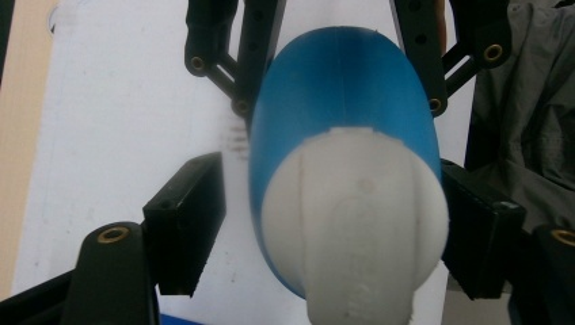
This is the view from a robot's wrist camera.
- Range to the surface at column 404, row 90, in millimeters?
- about 61 millimeters
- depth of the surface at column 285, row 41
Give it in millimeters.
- about 333 millimeters
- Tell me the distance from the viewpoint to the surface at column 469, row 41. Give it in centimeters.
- about 7.6 centimeters
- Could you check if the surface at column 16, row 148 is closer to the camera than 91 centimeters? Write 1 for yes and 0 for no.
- 1
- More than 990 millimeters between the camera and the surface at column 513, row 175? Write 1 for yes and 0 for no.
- 0
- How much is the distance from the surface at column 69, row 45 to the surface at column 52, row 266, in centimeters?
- about 27.8 centimeters
